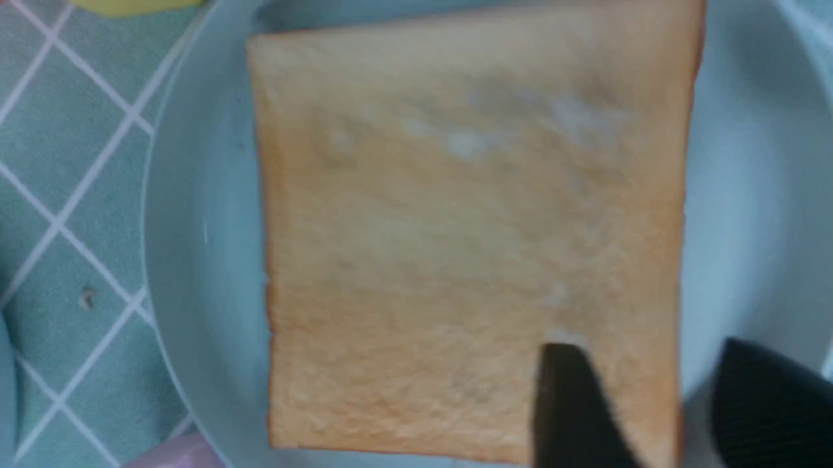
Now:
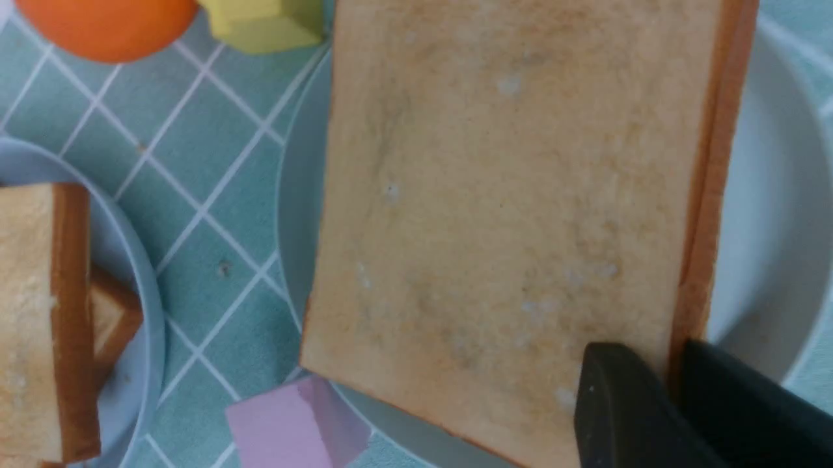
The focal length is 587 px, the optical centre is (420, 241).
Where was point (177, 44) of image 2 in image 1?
[14, 2]
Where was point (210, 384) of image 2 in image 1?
[77, 441]
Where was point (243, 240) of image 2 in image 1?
[110, 262]
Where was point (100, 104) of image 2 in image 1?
out of view
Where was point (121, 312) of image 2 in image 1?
out of view
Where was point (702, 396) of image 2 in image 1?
on the gripper
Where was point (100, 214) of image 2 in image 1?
out of view
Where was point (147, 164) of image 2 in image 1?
out of view
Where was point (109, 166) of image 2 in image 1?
out of view
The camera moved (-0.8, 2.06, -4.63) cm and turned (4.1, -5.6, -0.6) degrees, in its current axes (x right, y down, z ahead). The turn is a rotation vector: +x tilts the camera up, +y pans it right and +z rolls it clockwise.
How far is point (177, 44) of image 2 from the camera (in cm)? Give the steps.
Same point in image 1: (14, 2)
Lens distortion: small
Without the rotation = (14, 2) rotated by (-4.1, 5.6, 0.6) degrees = (104, 58)
Shift in x = 104 − 177 = -73 px
Pixels from centre = 104 − 420 = -316 px
Depth = (focal length × move right − pixels from centre × move ahead) ÷ shift = (587 × (-0.8) − (-316) × (-4.63)) ÷ (-73) = (-469.6 − 1463.08) ÷ (-73) = -1932.68 ÷ (-73) = 26.5 cm
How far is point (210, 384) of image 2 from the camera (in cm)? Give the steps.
Same point in image 1: (77, 441)
Lens distortion: small
Without the rotation = (77, 441) rotated by (-4.1, 5.6, 0.6) degrees = (140, 474)
Shift in y = 474 − 384 = 90 px
Pixels from centre = 474 − 241 = 233 px
Depth = (focal length × move down − pixels from centre × move ahead) ÷ shift = (587 × 2.06 − 233 × (-4.63)) ÷ 90 = (1209.22 − (-1078.79)) ÷ 90 = 2288.01 ÷ 90 = 25.4 cm
